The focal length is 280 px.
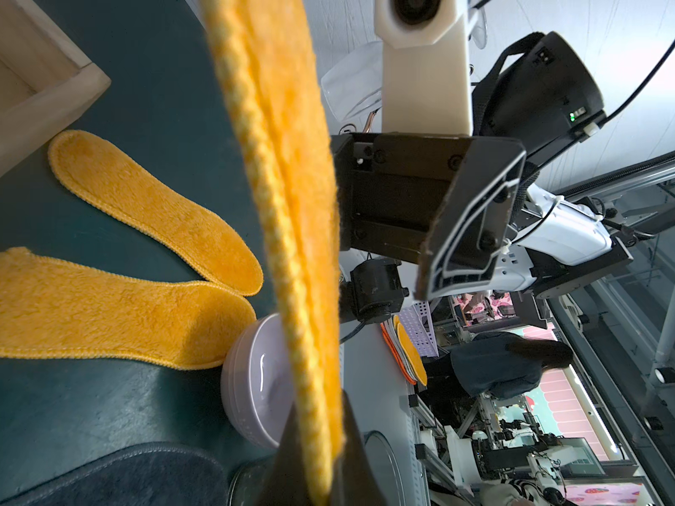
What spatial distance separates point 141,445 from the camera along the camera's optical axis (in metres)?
0.202

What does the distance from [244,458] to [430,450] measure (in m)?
0.644

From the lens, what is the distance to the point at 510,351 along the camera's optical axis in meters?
2.395

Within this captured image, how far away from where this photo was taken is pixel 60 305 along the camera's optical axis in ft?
0.587

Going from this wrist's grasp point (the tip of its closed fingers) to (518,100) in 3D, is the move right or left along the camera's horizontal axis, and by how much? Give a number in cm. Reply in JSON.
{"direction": "right", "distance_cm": 12.7}

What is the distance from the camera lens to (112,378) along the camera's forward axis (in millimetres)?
198

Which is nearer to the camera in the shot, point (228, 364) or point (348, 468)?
point (348, 468)

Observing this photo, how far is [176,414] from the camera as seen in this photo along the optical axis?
0.763ft

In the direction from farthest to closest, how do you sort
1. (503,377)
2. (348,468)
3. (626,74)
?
(503,377) → (626,74) → (348,468)

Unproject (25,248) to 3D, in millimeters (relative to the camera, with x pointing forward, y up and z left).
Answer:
(172, 2, 201)

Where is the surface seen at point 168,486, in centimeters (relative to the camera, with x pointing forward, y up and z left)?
(20.5, -15.9, 12.4)

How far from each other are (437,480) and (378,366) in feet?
1.371

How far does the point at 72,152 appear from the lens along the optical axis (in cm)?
21.1

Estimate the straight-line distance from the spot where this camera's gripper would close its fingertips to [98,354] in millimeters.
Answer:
189

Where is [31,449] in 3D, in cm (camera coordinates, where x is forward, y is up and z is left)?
(15.5, -10.4, 17.4)

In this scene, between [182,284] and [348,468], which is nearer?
[348,468]

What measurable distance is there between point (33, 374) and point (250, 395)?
13.6cm

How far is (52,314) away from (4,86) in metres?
0.156

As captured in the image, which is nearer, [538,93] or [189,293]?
[538,93]

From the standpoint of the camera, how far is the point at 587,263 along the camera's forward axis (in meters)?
0.406

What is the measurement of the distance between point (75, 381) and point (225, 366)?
0.348ft

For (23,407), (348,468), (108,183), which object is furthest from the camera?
(108,183)

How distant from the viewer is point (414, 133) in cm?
15.8

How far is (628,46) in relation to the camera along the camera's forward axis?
19.89 inches

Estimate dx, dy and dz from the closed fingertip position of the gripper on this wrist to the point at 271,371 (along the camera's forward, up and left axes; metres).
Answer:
(0.221, -0.076, 0.070)

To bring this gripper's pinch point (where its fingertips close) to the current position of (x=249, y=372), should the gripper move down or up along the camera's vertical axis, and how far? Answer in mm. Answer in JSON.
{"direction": "down", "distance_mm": 45}

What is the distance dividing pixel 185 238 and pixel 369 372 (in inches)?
18.38
